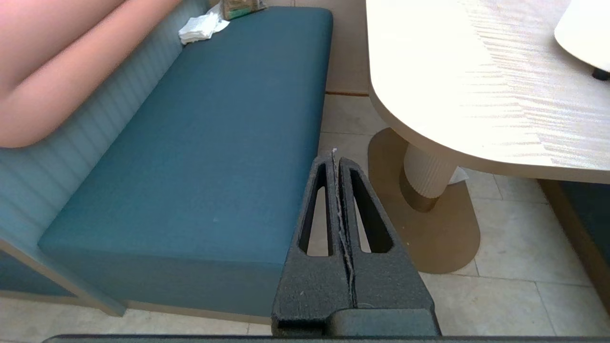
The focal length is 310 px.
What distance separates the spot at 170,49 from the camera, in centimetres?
About 98 cm from the camera.
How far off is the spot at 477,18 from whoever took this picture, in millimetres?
548 mm or so.
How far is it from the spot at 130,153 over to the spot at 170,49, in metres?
It's about 0.45 m.
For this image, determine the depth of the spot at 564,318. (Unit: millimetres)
Depth: 902 mm.
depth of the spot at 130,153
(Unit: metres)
Approximately 0.70 m.
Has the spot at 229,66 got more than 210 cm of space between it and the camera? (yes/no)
no
